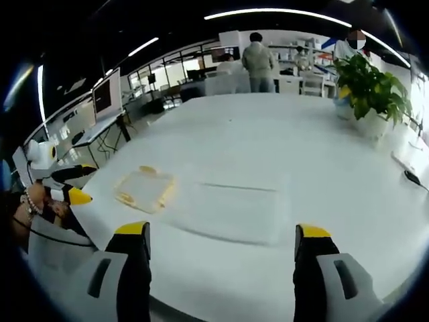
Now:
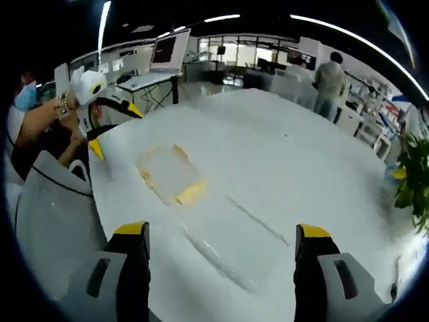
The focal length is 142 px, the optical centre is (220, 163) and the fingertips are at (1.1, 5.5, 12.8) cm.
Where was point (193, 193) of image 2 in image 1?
[171, 193]
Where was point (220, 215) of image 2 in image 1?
[202, 198]
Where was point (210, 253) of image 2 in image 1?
[211, 232]
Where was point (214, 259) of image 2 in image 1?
[217, 235]
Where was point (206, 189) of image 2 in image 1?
[181, 185]
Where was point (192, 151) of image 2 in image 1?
[157, 165]
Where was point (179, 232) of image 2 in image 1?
[173, 228]
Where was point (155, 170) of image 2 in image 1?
[133, 191]
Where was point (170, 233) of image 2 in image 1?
[166, 233]
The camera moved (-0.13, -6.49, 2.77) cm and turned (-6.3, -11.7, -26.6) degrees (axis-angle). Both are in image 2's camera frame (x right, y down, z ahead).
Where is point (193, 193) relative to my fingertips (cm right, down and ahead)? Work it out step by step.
Match in image 1: (171, 193)
Lens distortion: small
With the camera's turn undone = (171, 193) rotated by (6.3, 11.7, 26.6) degrees = (197, 159)
Shift in y = 159 - 193 = -34 px
Pixels from centre = 159 - 163 = -4 px
Depth = (focal length * move down - pixels from centre * move ahead) / shift = (142 * (-6.49) - (-4) * 2.77) / (-34) = (-921.58 - (-11.08)) / (-34) = -910.5 / (-34) = 26.8 cm
Right of the camera ~ -5.2 cm
Down from the camera ~ 5.9 cm
From the fingertips = (right, down, depth) - fingertips = (-5.2, 5.9, 26.8) - (1.1, 5.5, 12.8) = (-6.3, 0.4, 14.0) cm
Between the fingers? no
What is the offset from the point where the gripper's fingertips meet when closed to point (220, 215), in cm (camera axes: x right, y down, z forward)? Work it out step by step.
Match in image 1: (202, 198)
Lens distortion: small
With the camera's turn undone = (202, 198) rotated by (6.3, 11.7, 26.6) degrees = (220, 177)
Shift in y = 177 - 215 = -38 px
Pixels from centre = 177 - 163 = 14 px
Depth = (focal length * move down - pixels from centre * move ahead) / shift = (142 * (-6.49) - 14 * 2.77) / (-38) = (-921.58 - 38.78) / (-38) = -960.36 / (-38) = 25.3 cm
Right of the camera ~ 0.2 cm
Down from the camera ~ 9.7 cm
From the fingertips = (right, down, depth) - fingertips = (0.2, 9.7, 25.3) - (1.1, 5.5, 12.8) = (-0.9, 4.2, 12.5) cm
Between the fingers? no
